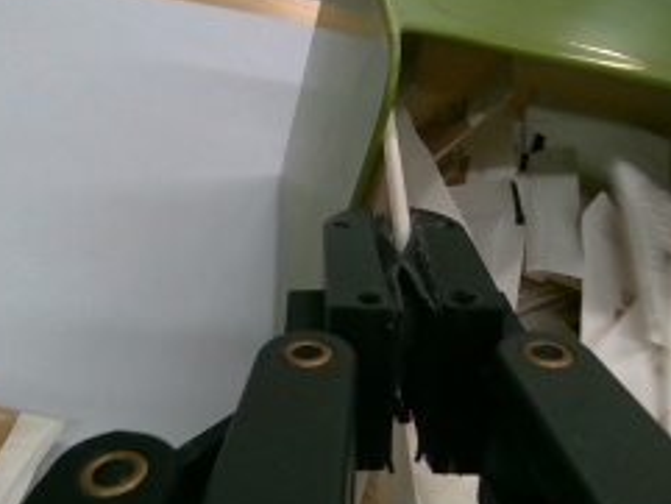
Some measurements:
* **the point at <140, 32> distance from viewpoint:** 0.339 m
* **the point at <288, 26> z-depth:** 0.387 m
* **range delta the point at <288, 62> minus the point at <265, 190>:** 0.087 m
* **the point at <68, 190> camera range:** 0.238 m
* **depth reading for the point at <112, 215>:** 0.234 m
* **3D dist the point at <112, 215> to the point at <288, 62>:** 0.164 m
